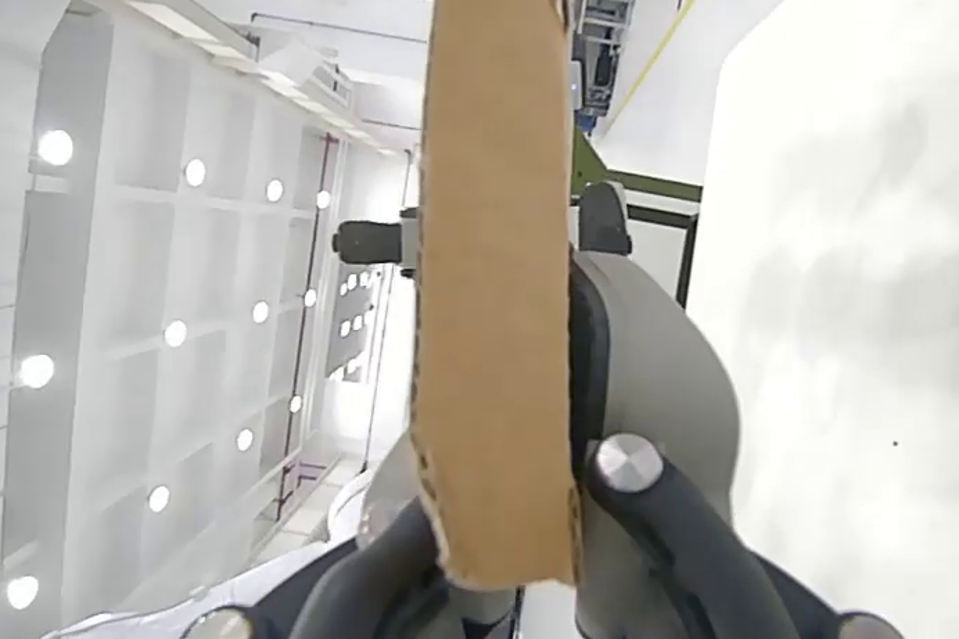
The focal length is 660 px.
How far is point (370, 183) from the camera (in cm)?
726.1
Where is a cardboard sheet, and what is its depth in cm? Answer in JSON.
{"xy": [491, 270], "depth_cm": 8.1}
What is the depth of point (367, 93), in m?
6.70
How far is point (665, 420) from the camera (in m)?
0.10
